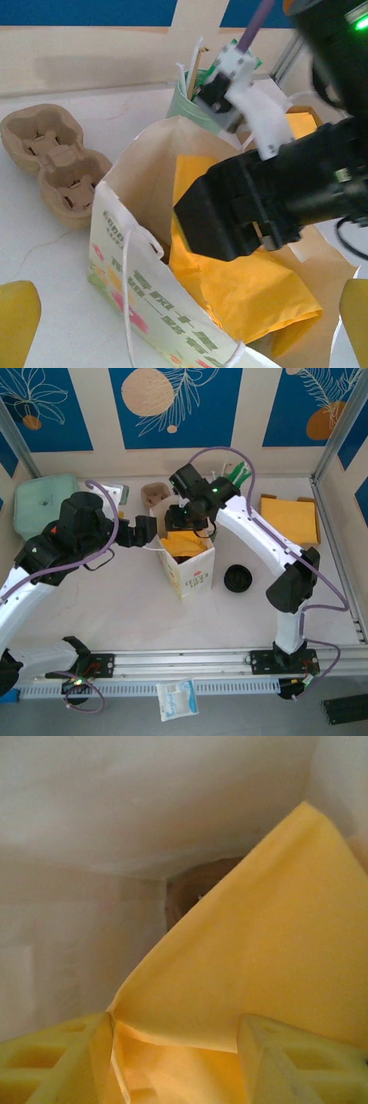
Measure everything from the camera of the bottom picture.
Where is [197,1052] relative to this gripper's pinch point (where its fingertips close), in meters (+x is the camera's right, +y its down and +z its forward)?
(0.007, 0.013, 0.012)

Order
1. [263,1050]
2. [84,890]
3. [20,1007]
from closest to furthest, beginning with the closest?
1. [263,1050]
2. [20,1007]
3. [84,890]

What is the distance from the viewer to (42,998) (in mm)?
130

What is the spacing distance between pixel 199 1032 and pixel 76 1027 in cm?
3.6

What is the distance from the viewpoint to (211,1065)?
10.6cm

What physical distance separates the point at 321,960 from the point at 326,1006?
0.01m

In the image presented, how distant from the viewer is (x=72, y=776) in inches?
3.06

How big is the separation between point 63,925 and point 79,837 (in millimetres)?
50

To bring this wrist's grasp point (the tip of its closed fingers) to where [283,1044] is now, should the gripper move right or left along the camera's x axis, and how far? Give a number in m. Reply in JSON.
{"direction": "right", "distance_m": 0.026}

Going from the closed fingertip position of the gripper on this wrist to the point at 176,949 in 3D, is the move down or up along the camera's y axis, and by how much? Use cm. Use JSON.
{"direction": "up", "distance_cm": 2.5}

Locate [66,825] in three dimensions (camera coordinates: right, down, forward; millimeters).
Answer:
(-40, -32, 101)

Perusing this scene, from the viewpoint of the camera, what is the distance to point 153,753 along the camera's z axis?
0.241 ft

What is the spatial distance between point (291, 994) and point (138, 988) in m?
0.04

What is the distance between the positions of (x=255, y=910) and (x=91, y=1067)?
0.06m

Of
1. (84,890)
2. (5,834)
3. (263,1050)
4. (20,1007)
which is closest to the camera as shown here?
(263,1050)

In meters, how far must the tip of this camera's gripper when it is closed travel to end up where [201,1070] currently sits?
0.03

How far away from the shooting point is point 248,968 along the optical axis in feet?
0.30

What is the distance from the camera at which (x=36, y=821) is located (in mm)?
94

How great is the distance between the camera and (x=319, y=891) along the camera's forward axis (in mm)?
91

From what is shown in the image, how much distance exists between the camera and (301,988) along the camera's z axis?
90mm

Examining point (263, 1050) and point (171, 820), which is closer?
point (263, 1050)

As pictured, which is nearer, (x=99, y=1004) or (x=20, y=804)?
(x=20, y=804)

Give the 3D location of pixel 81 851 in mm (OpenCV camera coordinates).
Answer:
(-45, -30, 130)

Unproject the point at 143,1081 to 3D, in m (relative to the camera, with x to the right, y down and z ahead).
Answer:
(-0.015, 0.059, 0.108)

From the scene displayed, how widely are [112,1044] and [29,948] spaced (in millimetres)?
59

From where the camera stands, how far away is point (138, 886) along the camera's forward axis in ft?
0.74
